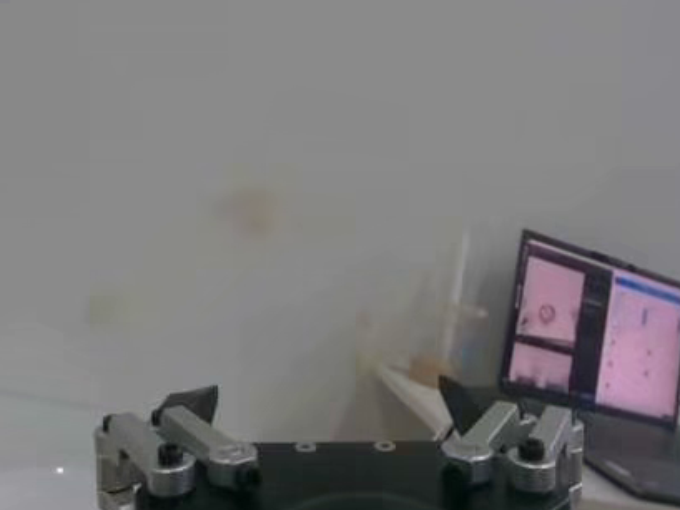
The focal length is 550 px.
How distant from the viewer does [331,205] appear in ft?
2.577

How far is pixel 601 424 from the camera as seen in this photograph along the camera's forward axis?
796 millimetres

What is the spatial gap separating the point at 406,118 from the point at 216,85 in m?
0.273

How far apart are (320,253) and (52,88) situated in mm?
407

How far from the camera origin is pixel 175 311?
2.421 ft

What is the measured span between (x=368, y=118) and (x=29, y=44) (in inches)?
17.52

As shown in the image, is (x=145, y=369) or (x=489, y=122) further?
(x=489, y=122)

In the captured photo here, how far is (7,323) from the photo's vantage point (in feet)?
2.209

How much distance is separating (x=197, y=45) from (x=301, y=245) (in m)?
0.298

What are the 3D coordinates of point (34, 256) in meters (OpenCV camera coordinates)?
(-0.391, 0.002, 0.675)

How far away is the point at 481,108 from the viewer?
839 mm

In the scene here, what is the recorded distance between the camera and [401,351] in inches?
33.52

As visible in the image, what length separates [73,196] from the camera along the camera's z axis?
2.229ft

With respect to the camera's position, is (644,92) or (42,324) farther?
(644,92)

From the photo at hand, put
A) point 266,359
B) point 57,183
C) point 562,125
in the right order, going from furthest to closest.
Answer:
point 562,125
point 266,359
point 57,183

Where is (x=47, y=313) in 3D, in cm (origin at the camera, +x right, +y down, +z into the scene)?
(-38.1, 7.6, 68.7)

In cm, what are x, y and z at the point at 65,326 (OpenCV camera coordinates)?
(-36.1, 9.4, 69.6)

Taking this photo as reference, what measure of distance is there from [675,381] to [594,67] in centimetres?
52.5

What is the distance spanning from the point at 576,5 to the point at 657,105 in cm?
22.3

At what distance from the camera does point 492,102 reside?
0.843 meters

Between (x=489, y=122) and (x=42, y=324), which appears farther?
(x=489, y=122)

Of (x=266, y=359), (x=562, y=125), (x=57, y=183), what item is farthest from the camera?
(x=562, y=125)

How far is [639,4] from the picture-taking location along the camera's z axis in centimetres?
90.3
